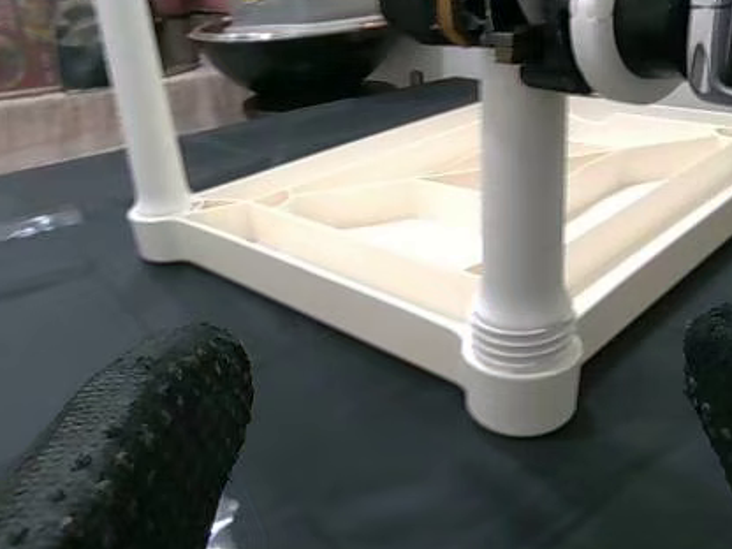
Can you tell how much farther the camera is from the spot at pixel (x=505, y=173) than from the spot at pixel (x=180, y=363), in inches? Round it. Around 7 inches
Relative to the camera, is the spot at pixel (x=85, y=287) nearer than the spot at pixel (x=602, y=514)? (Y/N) N
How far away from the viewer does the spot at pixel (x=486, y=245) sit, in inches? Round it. Around 11 inches
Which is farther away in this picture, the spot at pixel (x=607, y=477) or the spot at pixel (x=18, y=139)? The spot at pixel (x=18, y=139)
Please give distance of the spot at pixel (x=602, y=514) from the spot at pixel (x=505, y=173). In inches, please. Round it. Around 5 inches
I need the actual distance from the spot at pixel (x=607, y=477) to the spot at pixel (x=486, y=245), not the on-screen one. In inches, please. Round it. Around 4 inches
